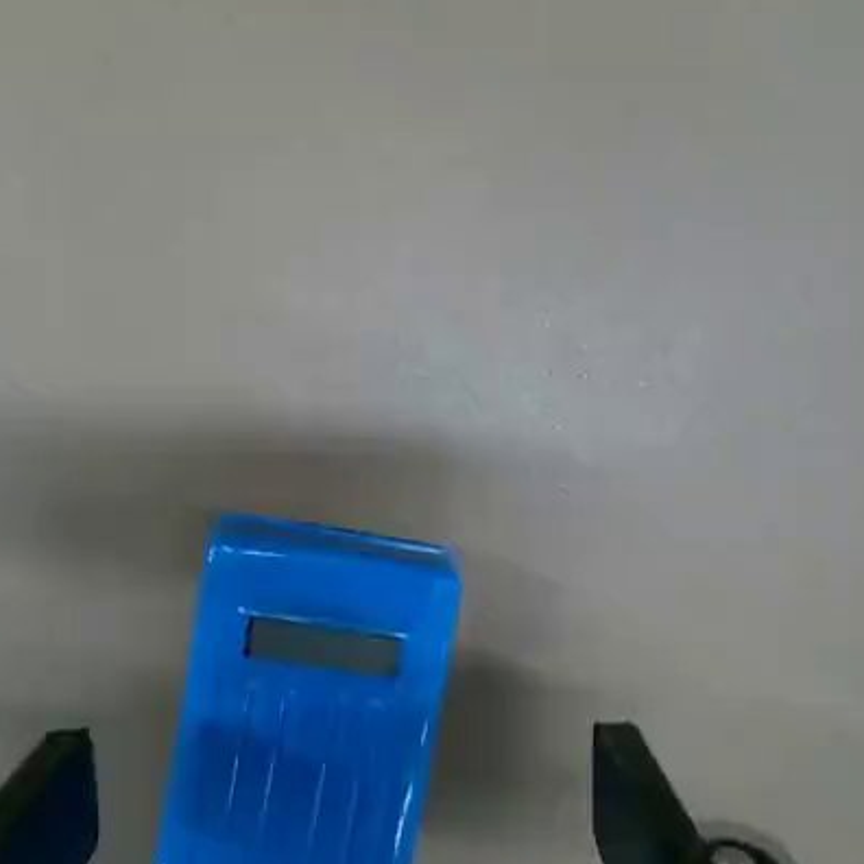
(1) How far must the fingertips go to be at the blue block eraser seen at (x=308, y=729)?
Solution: About 1.5 centimeters
